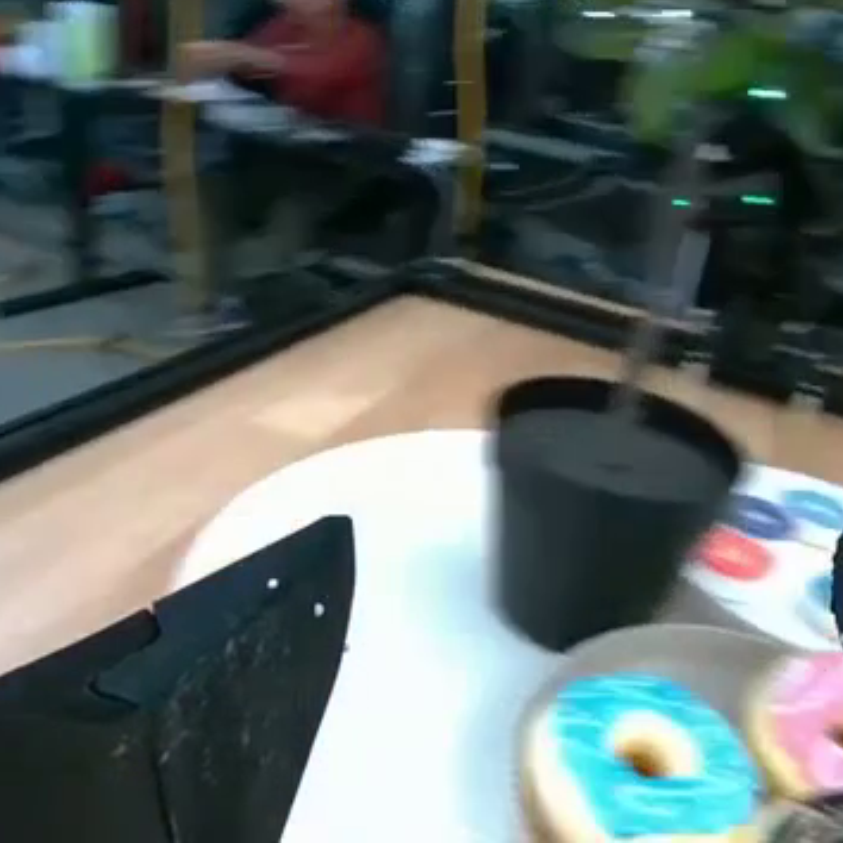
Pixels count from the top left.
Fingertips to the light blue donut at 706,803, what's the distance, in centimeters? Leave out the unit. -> 18.7
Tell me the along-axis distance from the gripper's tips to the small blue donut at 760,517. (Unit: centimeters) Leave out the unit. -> 33.3
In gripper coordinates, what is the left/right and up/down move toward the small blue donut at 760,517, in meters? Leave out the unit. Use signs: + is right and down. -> +0.134, +0.163
